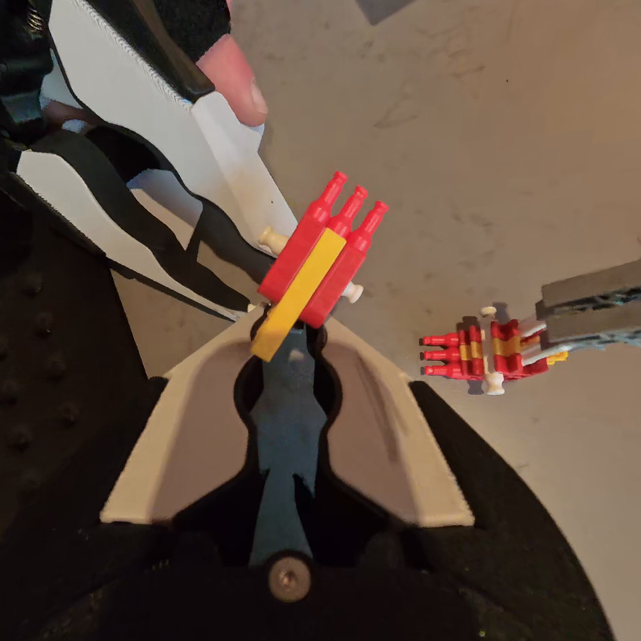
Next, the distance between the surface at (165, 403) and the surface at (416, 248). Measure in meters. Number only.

0.132

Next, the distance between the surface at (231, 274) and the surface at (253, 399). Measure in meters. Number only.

0.091

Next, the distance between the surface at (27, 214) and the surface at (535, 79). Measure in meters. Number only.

0.257

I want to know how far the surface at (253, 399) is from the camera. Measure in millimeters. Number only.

103

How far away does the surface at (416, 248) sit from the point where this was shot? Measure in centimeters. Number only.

17.5

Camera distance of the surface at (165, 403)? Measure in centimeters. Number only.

8.3

